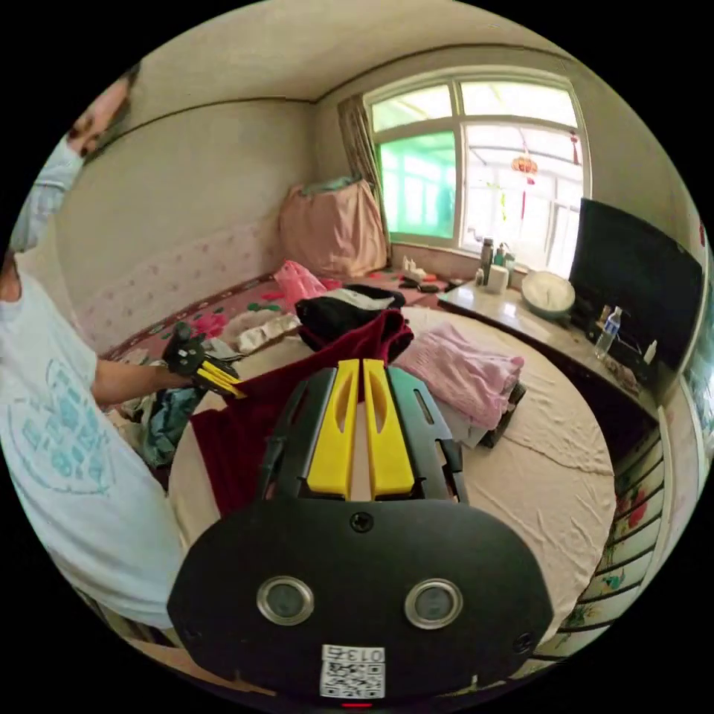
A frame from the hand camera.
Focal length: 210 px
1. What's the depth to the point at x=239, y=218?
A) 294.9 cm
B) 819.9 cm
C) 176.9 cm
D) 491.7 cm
C
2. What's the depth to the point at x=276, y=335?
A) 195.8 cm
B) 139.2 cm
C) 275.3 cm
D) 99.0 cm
D
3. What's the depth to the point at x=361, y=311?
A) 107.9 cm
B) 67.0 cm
B
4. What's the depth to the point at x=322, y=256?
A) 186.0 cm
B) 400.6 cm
A
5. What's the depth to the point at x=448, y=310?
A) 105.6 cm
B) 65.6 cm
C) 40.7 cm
A
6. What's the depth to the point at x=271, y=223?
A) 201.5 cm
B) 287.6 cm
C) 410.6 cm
A
